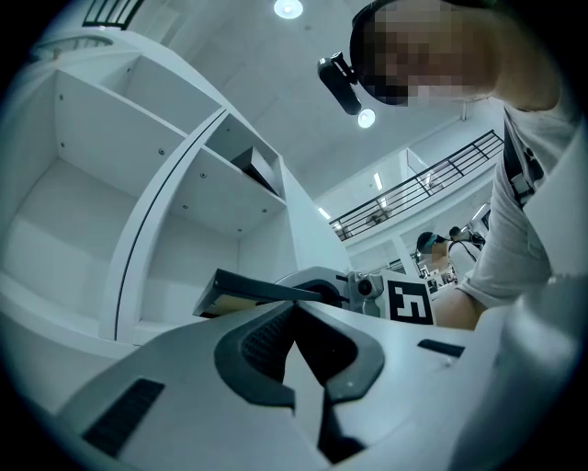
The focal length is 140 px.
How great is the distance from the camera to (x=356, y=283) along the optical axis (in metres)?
0.159

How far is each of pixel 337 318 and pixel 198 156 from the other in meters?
0.329

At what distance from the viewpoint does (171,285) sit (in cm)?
26.4

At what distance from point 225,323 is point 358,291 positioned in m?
0.144

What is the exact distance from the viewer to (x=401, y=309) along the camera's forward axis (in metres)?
0.124

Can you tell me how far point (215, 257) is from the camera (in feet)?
1.303

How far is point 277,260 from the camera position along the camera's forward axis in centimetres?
34.4

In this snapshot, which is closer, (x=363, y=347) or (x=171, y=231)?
(x=363, y=347)

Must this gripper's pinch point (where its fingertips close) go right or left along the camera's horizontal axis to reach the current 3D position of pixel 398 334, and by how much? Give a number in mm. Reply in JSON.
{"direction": "right", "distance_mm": 40}

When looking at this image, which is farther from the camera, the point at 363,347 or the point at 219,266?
the point at 219,266

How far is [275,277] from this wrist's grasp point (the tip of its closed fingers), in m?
0.232

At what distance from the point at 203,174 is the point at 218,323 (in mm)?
303

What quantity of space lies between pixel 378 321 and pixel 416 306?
11.6cm

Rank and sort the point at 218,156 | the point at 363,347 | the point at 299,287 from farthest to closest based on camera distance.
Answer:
the point at 218,156, the point at 299,287, the point at 363,347

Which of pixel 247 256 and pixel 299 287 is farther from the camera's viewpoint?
pixel 247 256

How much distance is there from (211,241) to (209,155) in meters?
0.271

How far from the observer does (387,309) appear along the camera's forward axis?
12.8cm

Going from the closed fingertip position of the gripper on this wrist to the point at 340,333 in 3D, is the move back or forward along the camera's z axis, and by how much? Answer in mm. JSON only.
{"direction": "back", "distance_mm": 50}

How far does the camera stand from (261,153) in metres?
0.522

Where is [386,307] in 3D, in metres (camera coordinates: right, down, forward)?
(0.102, 0.082, 0.130)

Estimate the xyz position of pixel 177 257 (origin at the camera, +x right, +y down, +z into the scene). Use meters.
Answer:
(-0.315, 0.059, 0.303)

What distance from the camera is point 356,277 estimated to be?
165 millimetres

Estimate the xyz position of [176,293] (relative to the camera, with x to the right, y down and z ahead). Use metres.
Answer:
(-0.296, 0.147, 0.268)

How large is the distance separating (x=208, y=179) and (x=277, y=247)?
234 millimetres

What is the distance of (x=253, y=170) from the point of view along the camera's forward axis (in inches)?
11.35

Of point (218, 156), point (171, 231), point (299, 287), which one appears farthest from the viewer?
point (171, 231)

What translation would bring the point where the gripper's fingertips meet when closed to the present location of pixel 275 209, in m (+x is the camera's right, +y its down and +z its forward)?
(-0.066, -0.126, 0.273)
